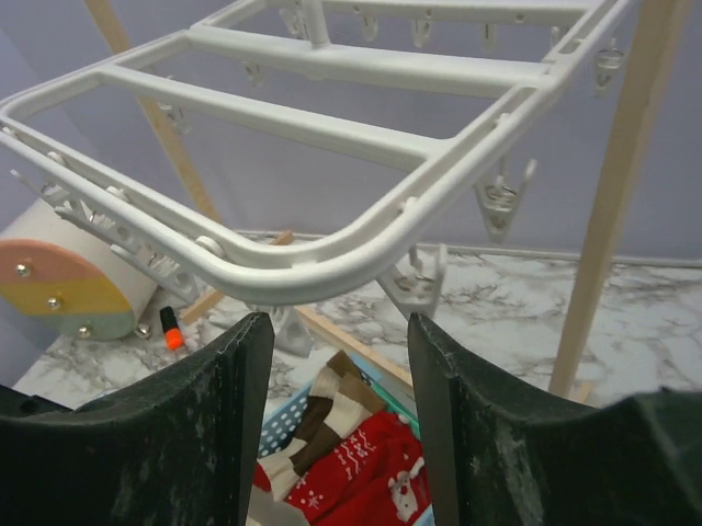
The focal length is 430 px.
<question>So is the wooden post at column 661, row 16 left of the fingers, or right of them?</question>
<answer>Right, as far as I can tell.</answer>
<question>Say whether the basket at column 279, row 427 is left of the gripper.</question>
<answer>yes</answer>
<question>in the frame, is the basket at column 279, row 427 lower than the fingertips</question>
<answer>Yes.</answer>
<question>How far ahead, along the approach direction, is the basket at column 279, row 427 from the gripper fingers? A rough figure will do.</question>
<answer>About 0.11 m, forward only.</answer>
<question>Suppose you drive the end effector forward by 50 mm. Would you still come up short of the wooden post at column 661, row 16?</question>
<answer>yes</answer>
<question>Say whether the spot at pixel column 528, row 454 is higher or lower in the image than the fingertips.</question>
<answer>The spot at pixel column 528, row 454 is lower in the image.</answer>
